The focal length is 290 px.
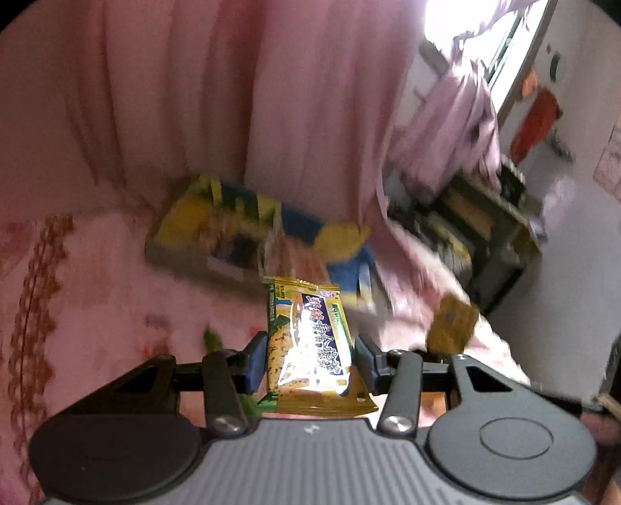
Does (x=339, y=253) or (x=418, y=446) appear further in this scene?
(x=339, y=253)

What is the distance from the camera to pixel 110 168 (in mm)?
383

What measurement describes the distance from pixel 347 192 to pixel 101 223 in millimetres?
454

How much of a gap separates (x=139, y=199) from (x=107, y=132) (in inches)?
5.15

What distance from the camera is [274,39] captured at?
363mm

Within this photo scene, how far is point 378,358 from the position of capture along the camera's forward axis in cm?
10.7

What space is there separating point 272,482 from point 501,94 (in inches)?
57.82

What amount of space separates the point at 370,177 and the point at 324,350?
1.563 feet

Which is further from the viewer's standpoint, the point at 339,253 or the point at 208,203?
the point at 339,253

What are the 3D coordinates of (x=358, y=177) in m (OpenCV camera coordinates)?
(0.095, -0.149, 0.556)

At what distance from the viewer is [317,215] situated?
23.89 inches

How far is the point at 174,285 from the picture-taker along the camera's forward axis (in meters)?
0.324

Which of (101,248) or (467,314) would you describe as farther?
(101,248)

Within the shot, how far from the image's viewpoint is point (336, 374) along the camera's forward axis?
0.406 ft

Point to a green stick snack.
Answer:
(212,340)

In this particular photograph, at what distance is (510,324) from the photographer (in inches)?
61.24

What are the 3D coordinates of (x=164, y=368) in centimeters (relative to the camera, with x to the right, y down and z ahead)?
(-4.9, 3.8, 8.2)

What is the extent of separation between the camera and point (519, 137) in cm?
115.7
